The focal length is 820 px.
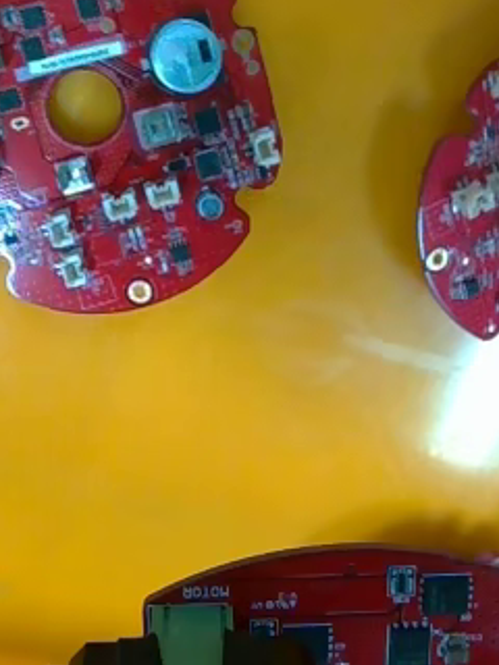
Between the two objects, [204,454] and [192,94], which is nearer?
[192,94]

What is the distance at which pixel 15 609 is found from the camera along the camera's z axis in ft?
0.935

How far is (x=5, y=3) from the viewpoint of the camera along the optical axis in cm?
18.6

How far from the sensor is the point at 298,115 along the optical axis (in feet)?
0.706

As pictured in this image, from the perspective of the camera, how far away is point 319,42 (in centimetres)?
20.7

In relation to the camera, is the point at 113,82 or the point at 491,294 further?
the point at 491,294

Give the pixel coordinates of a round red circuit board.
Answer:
(406, 663)

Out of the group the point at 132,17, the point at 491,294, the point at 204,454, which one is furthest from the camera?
the point at 204,454

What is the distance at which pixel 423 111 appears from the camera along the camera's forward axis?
22.1cm

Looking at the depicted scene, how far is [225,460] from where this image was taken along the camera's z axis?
0.876 ft

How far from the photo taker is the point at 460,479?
0.288 metres

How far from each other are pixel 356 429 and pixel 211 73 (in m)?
0.132

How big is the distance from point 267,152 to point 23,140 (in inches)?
2.38

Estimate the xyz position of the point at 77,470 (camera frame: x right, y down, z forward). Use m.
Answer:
(-0.054, 0.044, 0.259)

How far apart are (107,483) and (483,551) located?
141 millimetres

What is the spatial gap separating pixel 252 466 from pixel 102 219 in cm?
10.4

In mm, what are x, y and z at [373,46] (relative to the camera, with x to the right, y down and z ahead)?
(32, -74, 210)

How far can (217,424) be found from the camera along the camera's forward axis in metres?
0.259
